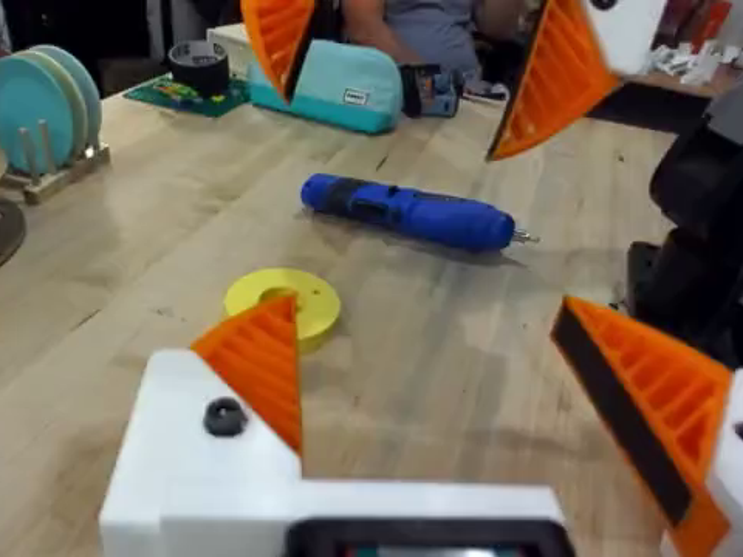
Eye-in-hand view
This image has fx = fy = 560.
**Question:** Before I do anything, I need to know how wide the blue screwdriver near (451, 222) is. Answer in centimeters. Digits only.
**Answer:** 4.2

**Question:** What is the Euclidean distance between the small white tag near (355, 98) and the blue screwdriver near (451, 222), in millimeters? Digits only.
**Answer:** 309

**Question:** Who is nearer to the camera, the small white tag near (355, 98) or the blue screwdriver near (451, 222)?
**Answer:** blue screwdriver

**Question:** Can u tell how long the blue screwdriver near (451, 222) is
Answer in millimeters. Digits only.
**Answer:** 238

